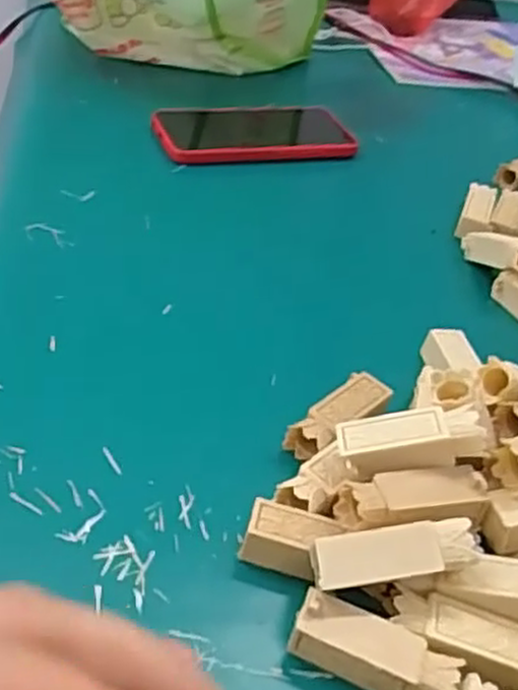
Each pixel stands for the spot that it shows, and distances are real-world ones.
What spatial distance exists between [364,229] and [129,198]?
17.6 cm

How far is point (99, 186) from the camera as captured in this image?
21.08 inches

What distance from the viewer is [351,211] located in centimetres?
58.5

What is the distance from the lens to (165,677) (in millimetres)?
165

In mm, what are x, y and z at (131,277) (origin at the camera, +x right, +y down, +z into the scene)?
(-80, -42, 464)

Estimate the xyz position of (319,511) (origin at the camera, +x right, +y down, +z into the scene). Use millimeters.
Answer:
(26, 72, 335)

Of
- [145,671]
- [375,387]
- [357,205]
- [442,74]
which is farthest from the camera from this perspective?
[442,74]

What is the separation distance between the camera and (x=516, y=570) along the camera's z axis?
31.4 cm

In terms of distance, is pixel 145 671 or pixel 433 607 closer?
pixel 145 671

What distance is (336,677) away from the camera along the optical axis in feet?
0.976

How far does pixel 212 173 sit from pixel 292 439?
0.292 metres

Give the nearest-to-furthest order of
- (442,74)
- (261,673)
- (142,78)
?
1. (261,673)
2. (142,78)
3. (442,74)

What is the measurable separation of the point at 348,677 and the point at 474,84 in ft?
2.306

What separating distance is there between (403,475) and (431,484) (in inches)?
0.47

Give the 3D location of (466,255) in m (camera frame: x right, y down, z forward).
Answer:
(0.147, -0.065, 0.551)

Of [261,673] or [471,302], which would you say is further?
[471,302]

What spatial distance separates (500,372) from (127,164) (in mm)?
318

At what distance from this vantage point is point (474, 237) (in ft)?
1.808

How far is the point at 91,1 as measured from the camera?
698 mm

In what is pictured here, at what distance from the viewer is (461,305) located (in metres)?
0.519

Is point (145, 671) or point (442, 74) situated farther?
point (442, 74)

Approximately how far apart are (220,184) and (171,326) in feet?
0.596

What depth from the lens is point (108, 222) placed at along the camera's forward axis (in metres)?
0.505
